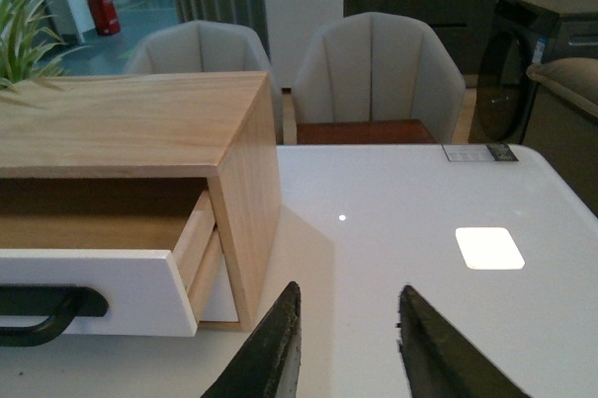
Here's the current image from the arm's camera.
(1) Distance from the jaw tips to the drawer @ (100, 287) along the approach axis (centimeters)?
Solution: Around 12.1cm
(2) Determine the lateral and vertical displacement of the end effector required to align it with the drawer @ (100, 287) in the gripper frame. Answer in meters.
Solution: Left: 0.151m / down: 0.105m
